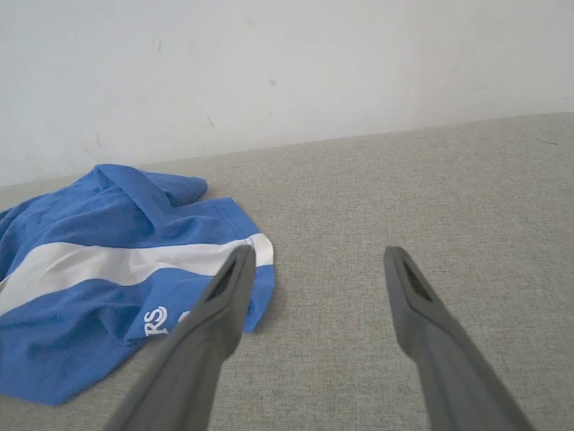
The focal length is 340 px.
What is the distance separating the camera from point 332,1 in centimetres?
44.1

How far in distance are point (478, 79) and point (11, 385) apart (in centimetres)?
60.8

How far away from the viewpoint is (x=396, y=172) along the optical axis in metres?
0.334

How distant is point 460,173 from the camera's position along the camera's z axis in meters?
0.310

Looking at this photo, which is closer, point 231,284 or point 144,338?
point 231,284

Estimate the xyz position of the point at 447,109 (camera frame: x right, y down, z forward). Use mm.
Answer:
(254, -167, 511)

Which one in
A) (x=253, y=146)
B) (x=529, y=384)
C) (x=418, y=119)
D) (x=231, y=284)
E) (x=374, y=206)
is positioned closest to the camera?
(x=231, y=284)

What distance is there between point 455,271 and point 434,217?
5.8 centimetres

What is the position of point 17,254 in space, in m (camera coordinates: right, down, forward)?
(-0.210, 0.030, 0.281)

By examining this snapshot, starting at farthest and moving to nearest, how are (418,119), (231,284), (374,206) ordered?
(418,119), (374,206), (231,284)

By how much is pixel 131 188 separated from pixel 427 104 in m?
0.436

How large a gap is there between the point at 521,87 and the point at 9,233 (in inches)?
24.93

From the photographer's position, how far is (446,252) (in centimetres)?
23.9

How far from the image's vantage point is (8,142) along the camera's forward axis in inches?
27.33

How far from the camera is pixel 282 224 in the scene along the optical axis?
1.001ft

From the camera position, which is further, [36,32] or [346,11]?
[36,32]

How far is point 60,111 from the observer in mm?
627

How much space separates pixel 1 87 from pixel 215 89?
15.05 inches

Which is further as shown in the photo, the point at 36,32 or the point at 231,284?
the point at 36,32

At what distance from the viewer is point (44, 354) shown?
232 mm

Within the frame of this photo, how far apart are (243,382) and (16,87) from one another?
0.671m

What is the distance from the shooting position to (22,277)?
0.809 ft

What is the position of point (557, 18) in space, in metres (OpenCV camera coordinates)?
(0.358, -0.262, 0.404)
